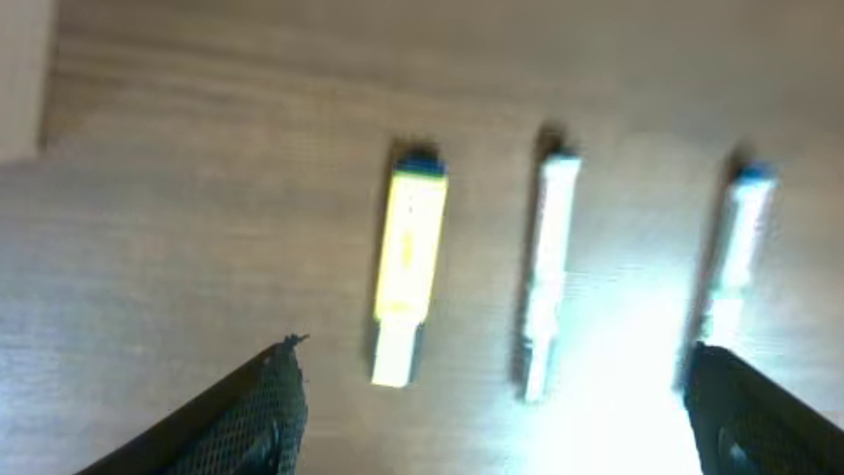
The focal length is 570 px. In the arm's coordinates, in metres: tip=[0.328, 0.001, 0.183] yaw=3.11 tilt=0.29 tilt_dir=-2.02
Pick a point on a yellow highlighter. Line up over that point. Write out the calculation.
Yellow highlighter: at (418, 190)
Where the gripper would land: (454, 173)
Error right in the image ≈ -0.018 m
Error up in the image ≈ -0.006 m
Image right, in the arm's axes = (cos(yaw), sin(yaw)) = (cos(3.11), sin(3.11)) = (-1.000, 0.032)
Image up, in the arm's axes = (-sin(yaw), cos(yaw)) = (-0.032, -1.000)
Move = error right × image right + error up × image up = -0.018 × (-1.000, 0.032) + (-0.006) × (-0.032, -1.000) = (0.018, 0.005) m
Target = tip + move = (0.328, 0.001) + (0.018, 0.005) = (0.346, 0.006) m
Distance to move = √(0.018² + 0.005²) = 0.019 m
Lined up before the move (within 0.02 m)? 0.019 < 0.02, so yes
